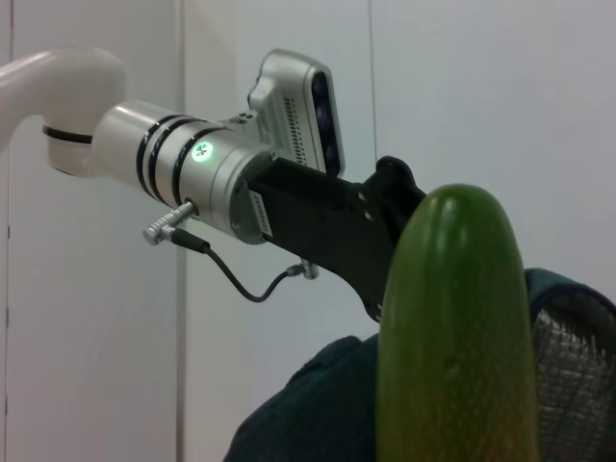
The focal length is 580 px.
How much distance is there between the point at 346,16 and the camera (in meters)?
0.695

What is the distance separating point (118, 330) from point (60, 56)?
897 mm

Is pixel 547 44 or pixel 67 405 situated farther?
pixel 67 405

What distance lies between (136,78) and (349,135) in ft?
2.304

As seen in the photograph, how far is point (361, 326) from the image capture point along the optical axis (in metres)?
0.664

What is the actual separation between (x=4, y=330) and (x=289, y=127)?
96.4 centimetres

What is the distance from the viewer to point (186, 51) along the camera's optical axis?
1184mm

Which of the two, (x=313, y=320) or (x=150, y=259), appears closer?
(x=313, y=320)

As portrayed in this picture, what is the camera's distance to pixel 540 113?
0.466 m

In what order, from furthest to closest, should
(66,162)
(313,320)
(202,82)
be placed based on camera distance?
(202,82) > (313,320) > (66,162)

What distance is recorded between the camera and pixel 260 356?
0.880 metres

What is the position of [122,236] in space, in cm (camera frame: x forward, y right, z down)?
(118.6, -38.8, 0.6)

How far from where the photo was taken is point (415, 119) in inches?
23.34

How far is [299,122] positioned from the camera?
0.357m

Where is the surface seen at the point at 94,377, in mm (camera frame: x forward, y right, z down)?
(1153, -431, 284)

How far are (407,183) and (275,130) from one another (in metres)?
0.121

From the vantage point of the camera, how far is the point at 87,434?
3.760ft

